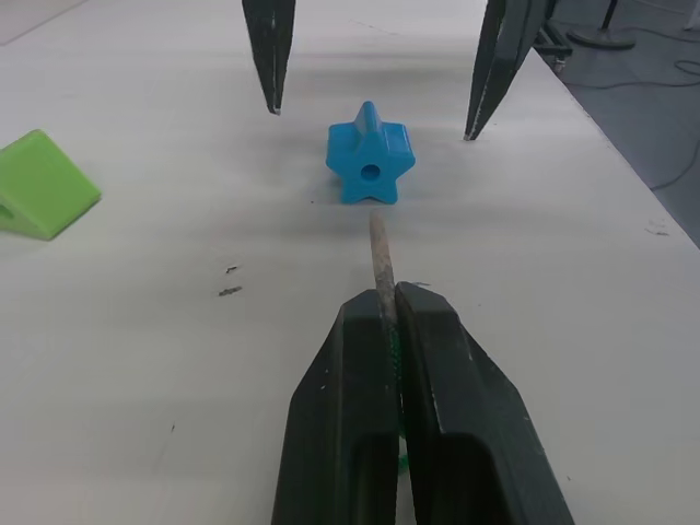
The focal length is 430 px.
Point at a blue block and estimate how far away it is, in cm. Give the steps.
Pixel: (370, 153)
Edges: (370, 102), (370, 197)
Size in pixels = 197 - 102 = 95 px
Physical size ~ 3.8 cm
Depth = focal length * physical size / size in pixels = 430 * 3.8 / 95 = 17.2 cm
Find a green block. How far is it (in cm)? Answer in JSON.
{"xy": [45, 190], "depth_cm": 16.0}
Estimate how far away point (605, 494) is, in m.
0.094
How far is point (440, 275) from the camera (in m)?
0.144
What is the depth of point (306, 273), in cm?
14.4
